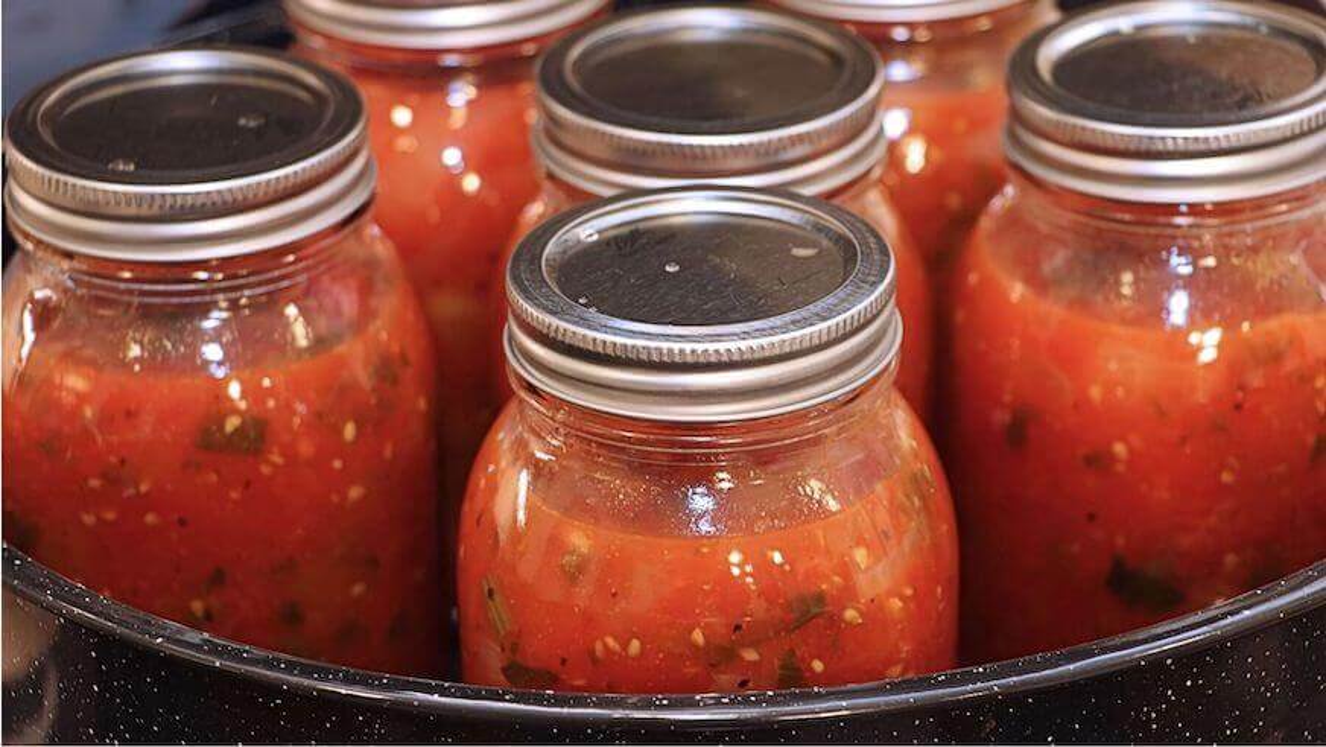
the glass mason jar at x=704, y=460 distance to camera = 52.1cm
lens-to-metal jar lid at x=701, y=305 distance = 52.7cm
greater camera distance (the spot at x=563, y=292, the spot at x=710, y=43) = the spot at x=710, y=43
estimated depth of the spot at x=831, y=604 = 52.4cm
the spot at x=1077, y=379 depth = 58.9cm
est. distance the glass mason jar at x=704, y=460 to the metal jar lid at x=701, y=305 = 3.0cm
